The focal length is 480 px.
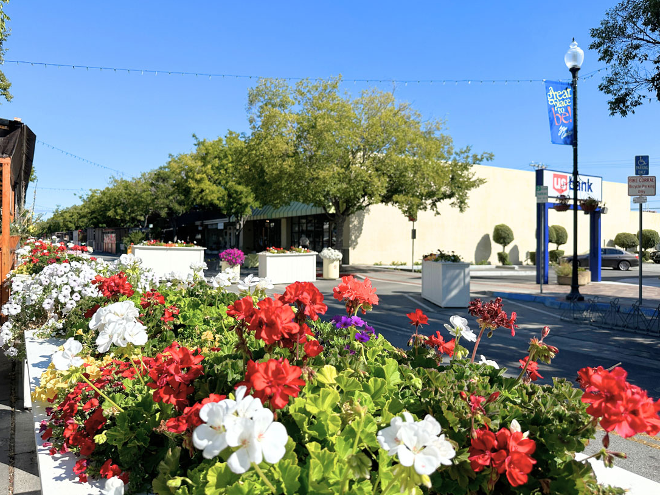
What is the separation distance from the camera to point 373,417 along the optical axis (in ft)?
5.37

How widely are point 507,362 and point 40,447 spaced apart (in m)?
5.45

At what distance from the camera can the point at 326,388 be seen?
1.52m

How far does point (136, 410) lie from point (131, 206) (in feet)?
163

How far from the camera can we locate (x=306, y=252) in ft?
62.1

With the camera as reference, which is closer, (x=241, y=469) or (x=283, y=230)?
(x=241, y=469)

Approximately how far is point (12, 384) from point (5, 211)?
3025 millimetres

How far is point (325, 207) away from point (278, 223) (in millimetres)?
14413

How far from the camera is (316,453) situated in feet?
4.36

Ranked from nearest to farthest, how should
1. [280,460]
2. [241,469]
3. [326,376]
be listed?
[241,469], [280,460], [326,376]

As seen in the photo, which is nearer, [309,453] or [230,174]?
[309,453]

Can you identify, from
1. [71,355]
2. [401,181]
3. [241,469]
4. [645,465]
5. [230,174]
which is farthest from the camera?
[230,174]

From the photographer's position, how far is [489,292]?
600 inches

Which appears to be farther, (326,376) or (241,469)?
(326,376)

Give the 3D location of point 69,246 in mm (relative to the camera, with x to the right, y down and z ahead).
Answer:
(-5151, -21, 9349)

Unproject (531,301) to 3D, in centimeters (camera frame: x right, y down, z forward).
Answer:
(574, 153, 1363)

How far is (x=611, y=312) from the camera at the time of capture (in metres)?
9.95

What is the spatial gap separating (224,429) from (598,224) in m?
22.4

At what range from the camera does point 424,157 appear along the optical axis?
2252 cm

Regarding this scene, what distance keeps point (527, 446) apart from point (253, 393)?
32.1 inches

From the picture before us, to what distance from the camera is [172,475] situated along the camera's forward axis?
60.5 inches

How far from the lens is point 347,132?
802 inches

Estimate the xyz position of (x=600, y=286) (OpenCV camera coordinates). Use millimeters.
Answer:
(10326, 1491, 18271)
